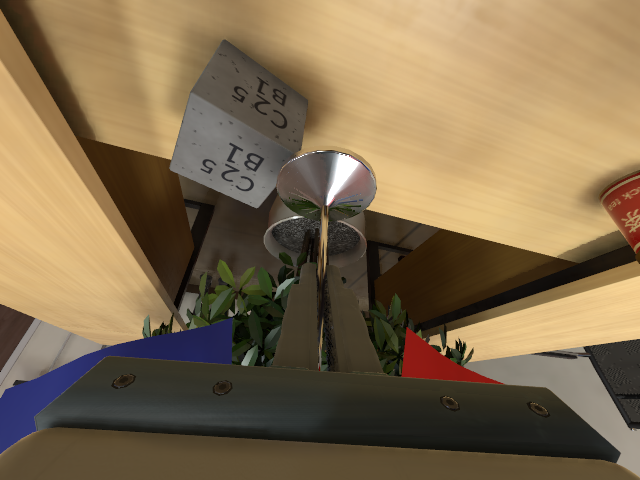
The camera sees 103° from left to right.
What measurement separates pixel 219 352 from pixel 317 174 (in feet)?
0.47

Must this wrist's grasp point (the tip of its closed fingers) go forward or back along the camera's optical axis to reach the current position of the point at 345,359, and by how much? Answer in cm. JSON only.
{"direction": "back", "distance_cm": 11.0}

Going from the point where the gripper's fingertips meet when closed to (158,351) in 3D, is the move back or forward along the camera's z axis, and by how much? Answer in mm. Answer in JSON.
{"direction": "back", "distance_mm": 60}

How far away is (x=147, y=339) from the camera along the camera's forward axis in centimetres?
14.6

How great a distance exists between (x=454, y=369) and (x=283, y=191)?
187 mm

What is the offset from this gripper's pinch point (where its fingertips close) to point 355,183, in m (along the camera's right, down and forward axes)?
(0.030, -0.078, 0.004)

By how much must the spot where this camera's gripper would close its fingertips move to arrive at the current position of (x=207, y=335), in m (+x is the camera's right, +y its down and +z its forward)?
(-0.071, 0.030, -0.043)

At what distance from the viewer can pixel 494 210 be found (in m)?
0.44

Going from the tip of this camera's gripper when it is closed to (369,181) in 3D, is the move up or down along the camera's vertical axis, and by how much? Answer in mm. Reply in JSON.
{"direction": "up", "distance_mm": 80}

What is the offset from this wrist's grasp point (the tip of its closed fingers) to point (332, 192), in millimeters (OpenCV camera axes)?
(11, -70, 6)

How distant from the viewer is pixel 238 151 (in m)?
0.24

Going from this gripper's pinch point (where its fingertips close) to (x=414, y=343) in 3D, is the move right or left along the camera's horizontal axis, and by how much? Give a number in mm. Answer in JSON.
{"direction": "right", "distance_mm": 61}

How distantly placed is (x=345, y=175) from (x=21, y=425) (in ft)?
0.77

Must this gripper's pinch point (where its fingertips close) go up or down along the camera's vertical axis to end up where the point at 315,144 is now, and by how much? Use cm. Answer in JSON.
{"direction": "up", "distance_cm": 16.0}

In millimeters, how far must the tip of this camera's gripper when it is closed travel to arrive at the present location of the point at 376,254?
1551

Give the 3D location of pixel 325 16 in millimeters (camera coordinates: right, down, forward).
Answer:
(5, -201, 229)

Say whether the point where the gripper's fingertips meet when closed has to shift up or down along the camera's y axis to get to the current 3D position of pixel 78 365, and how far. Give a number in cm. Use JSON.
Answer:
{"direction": "down", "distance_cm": 3.6}

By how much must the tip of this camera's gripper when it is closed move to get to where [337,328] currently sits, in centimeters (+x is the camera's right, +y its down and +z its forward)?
(0.9, 0.9, -9.1)

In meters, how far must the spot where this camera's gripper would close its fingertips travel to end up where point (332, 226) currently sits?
0.83

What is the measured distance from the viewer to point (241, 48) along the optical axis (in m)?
0.25
